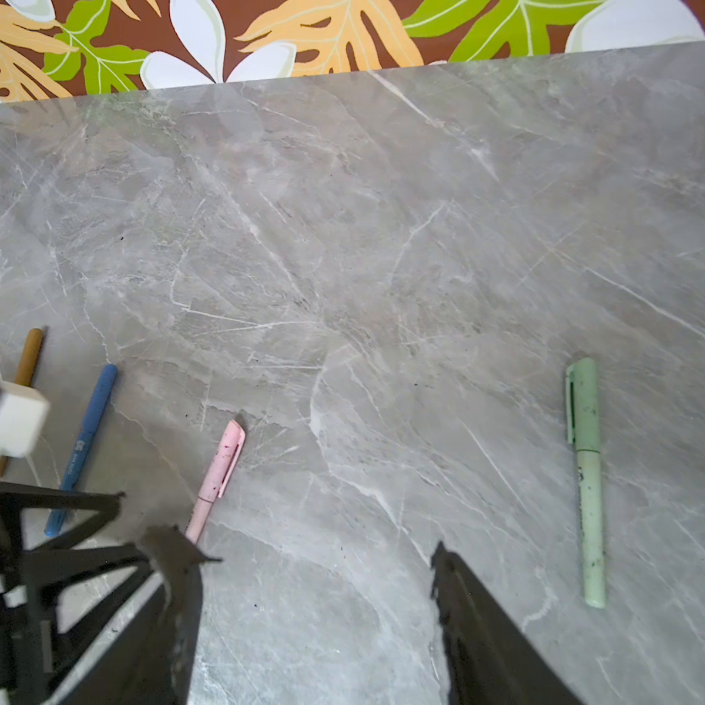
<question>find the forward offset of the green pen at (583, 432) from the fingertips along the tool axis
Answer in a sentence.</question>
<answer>Along where the gripper points, the separation between its tips and the green pen at (583, 432) is 13.7 cm.</answer>
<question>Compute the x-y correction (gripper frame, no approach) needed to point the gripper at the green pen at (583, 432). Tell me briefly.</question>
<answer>Move 17.1 cm right and 6.7 cm down.</answer>
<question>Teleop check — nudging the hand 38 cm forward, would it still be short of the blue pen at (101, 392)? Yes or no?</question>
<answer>no</answer>
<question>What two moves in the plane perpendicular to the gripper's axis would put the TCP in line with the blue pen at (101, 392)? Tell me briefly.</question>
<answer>Move 18.9 cm left and 10.5 cm down.</answer>
